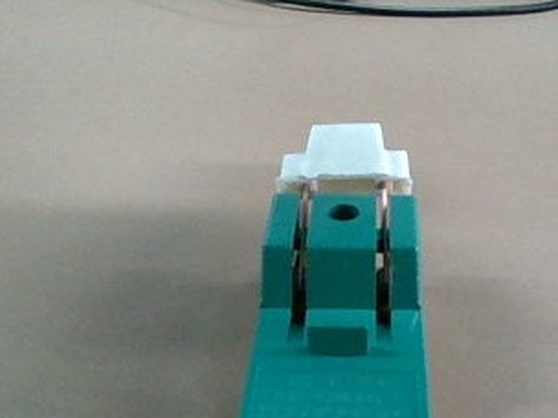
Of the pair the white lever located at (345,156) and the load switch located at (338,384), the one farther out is the white lever.
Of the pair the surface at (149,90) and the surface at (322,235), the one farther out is the surface at (149,90).
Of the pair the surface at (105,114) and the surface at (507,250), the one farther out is the surface at (105,114).
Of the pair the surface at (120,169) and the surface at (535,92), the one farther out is the surface at (535,92).
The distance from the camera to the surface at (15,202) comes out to 30.3 centimetres.
